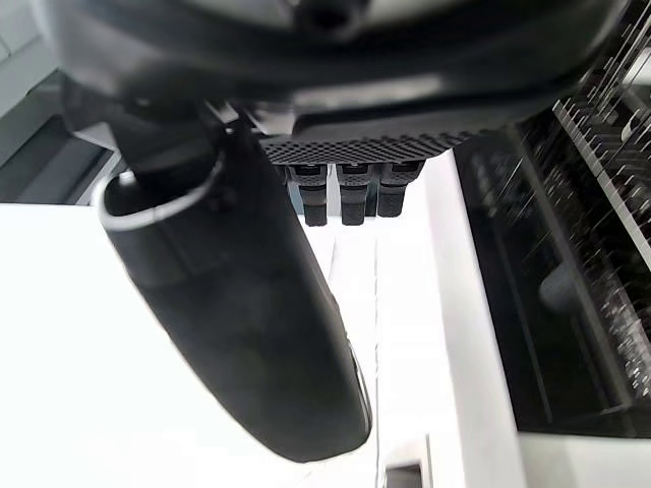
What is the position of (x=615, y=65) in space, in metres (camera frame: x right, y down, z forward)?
(0.452, -0.289, 0.470)

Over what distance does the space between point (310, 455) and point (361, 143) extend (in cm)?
8.5

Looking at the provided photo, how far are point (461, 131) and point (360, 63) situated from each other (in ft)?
0.088

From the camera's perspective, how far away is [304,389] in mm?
74

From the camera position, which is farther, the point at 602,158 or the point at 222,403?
the point at 602,158

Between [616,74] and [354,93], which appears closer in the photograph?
[354,93]

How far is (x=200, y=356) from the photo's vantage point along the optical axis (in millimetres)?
65

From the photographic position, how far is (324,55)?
0.044m

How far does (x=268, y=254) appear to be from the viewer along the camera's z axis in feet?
0.199

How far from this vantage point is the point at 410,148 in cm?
7.8

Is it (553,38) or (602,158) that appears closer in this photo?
(553,38)

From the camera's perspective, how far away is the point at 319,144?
74mm

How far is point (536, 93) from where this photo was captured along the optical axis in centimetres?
5.0

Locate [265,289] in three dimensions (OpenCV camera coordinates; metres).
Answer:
(-0.013, 0.008, 0.062)

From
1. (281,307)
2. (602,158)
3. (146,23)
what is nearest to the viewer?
(146,23)

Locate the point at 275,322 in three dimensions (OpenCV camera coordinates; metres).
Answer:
(-0.011, 0.016, 0.064)

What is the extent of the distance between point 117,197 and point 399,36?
0.171ft

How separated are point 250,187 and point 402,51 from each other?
0.110 ft

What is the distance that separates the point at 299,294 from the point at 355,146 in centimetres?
3.9

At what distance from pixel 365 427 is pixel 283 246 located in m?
0.064

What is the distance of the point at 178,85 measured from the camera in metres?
0.048

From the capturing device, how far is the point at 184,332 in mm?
62

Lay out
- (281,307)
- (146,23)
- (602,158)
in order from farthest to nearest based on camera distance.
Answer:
(602,158) → (281,307) → (146,23)
